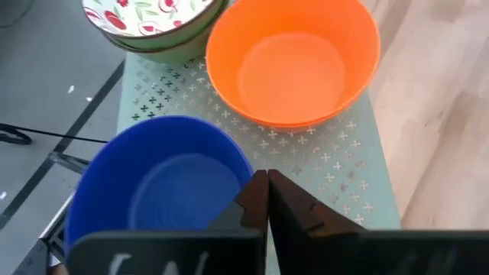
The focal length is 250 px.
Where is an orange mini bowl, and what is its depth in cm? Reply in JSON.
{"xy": [294, 49], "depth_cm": 22.2}
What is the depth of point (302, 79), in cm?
21.7
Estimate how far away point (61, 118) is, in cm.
144.8
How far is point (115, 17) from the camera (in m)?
0.231
